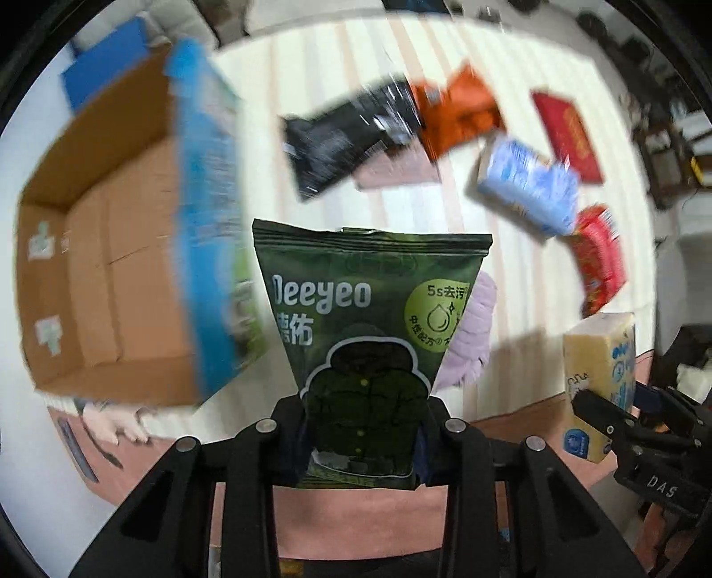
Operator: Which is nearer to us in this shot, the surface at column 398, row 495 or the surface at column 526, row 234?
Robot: the surface at column 526, row 234
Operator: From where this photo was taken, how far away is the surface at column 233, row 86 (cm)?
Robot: 20.8cm
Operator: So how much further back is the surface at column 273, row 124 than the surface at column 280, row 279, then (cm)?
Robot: 14.6cm
